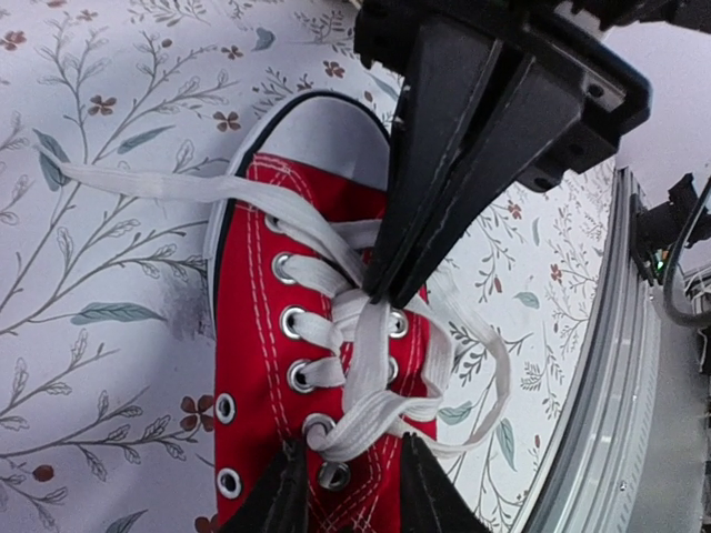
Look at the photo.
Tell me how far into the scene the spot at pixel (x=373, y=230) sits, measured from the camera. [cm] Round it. approx. 13 cm
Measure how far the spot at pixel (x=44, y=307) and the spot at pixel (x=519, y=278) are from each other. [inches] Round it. approx. 10 in
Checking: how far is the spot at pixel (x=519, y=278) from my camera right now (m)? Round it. approx. 0.24 m
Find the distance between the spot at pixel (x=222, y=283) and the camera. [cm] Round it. approx. 11 cm
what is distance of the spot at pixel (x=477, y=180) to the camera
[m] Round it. approx. 0.09 m
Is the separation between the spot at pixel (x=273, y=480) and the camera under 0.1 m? yes
